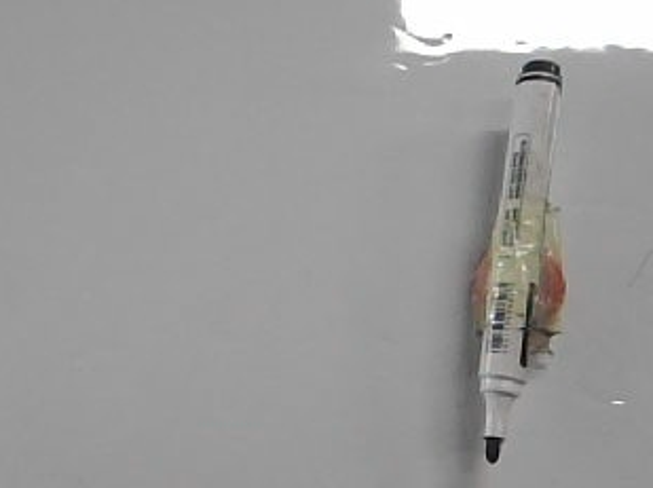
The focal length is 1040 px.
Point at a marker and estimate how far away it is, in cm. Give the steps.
Position in the image: (525, 286)
Edges: (517, 397), (540, 60)
Apparent size = sqrt((540 - 517)^2 + (397 - 60)^2) = 338 px
Real size: about 11.5 cm
Depth = focal length * real size / apparent size = 1040 * 11.5 / 338 = 35.4 cm
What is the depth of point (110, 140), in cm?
37.7
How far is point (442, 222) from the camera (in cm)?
36.6
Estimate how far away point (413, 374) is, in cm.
35.0
